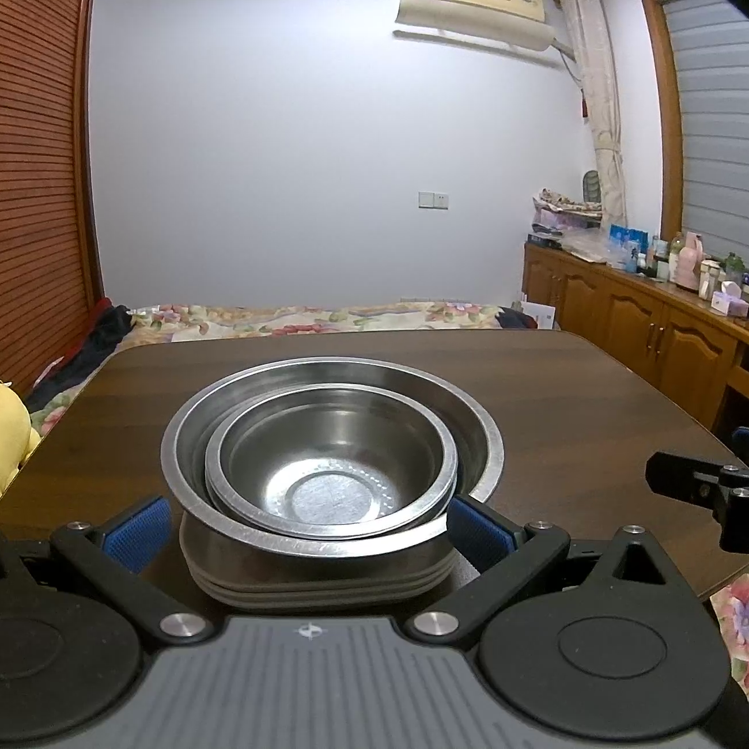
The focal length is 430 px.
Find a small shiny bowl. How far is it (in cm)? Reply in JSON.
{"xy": [335, 461], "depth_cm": 26.6}
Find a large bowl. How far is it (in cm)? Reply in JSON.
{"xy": [476, 435], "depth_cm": 21.7}
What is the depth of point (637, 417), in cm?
34.7
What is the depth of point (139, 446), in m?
0.33
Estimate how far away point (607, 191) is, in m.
1.62
